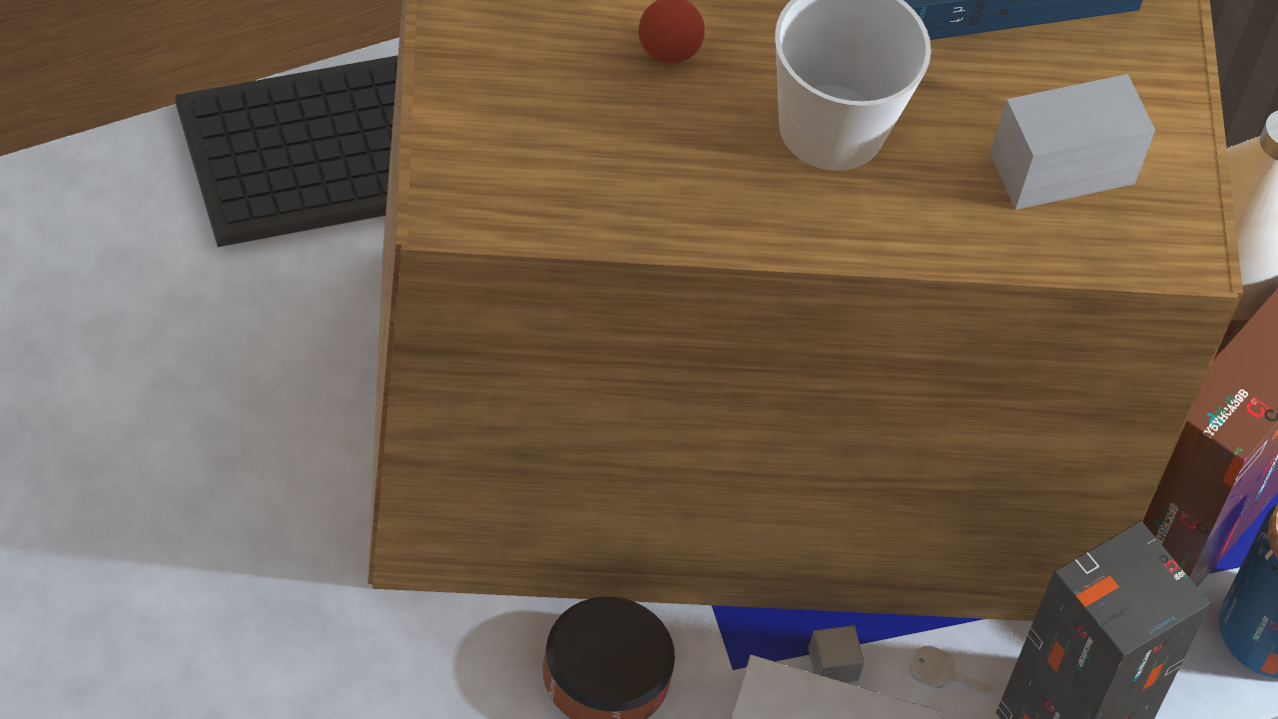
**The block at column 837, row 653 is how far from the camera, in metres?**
2.36 metres

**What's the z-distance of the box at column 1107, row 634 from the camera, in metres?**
2.19 metres

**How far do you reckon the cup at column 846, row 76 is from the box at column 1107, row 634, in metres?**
0.38 metres

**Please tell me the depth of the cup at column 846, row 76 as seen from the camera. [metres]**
2.13 metres

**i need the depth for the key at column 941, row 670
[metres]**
2.39 metres

